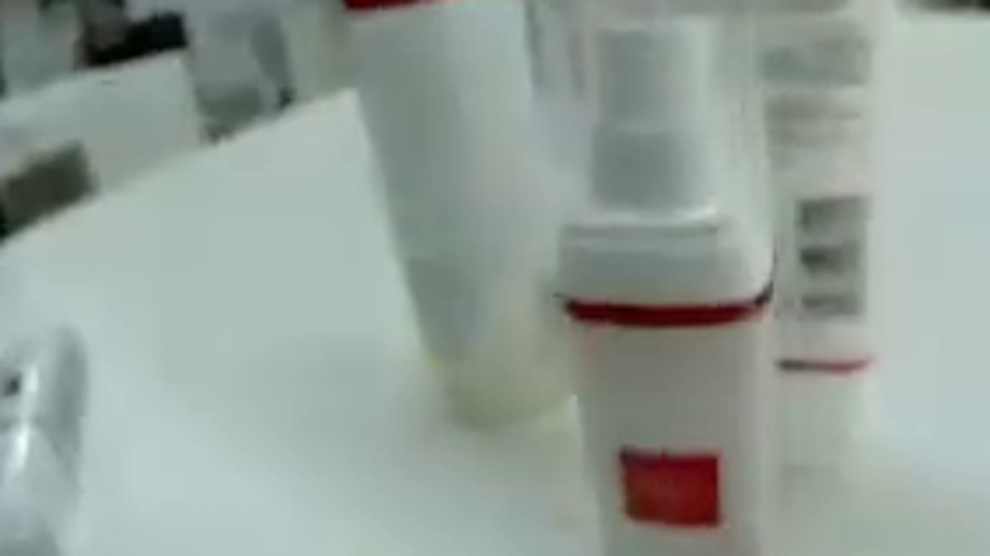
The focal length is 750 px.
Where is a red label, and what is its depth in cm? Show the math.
Location: (669, 487)
Endpoints: (624, 489), (718, 489)
Apparent size = 718 - 624 = 94 px
Physical size: about 1.4 cm
Distance from the camera = focal length * physical size / apparent size = 750 * 1.4 / 94 = 11.2 cm
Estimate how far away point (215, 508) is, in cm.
19.1
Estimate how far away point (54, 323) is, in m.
0.33
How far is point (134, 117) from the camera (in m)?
1.81
